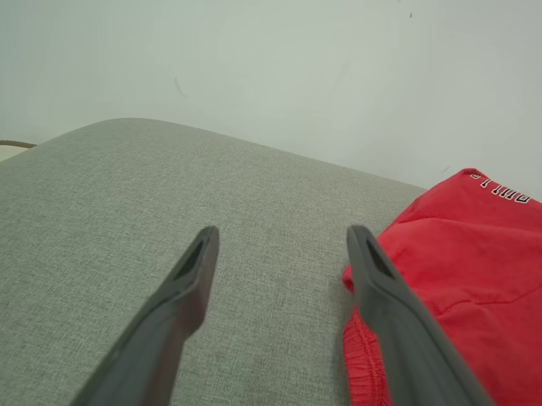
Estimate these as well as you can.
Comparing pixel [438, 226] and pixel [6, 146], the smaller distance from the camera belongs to pixel [438, 226].
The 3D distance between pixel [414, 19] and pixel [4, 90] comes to 809 millimetres.
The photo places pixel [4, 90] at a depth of 662 millimetres.
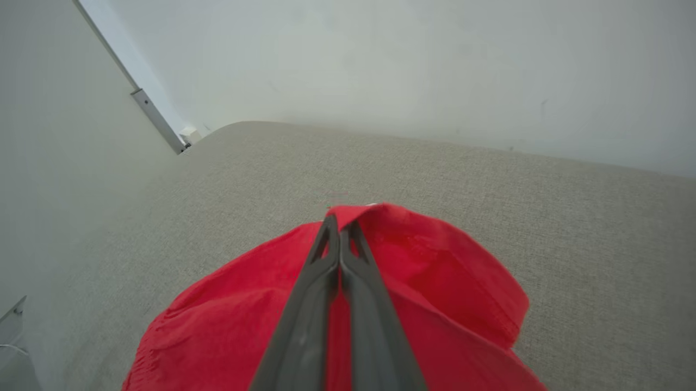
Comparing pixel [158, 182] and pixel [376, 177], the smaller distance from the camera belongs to pixel [376, 177].
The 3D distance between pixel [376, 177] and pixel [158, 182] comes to 363 millimetres.
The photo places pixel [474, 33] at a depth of 354 millimetres.
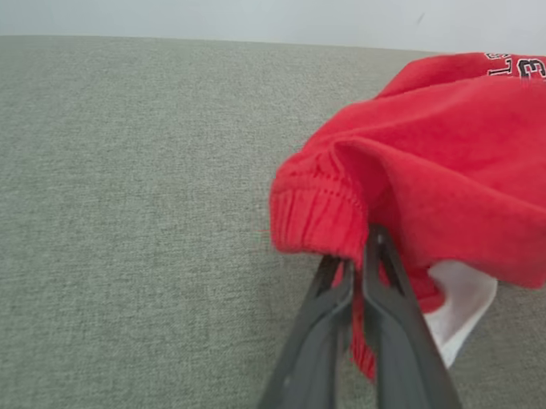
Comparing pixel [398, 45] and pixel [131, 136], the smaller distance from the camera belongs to pixel [131, 136].
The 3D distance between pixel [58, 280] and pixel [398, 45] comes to 533 millimetres.
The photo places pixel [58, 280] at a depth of 167 millimetres.
